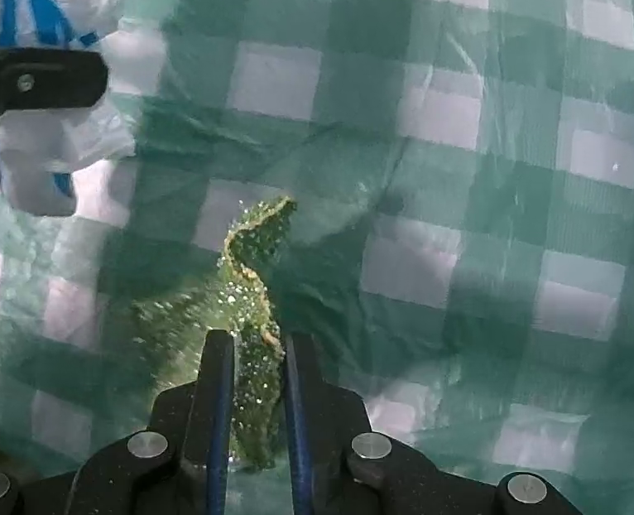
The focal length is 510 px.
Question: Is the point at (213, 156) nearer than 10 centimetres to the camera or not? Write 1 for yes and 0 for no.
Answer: 0

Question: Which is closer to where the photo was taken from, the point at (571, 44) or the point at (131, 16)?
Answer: the point at (571, 44)

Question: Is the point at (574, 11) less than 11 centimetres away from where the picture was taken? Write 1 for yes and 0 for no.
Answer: 0

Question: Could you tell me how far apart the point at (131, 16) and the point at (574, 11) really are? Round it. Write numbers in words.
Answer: twenty centimetres

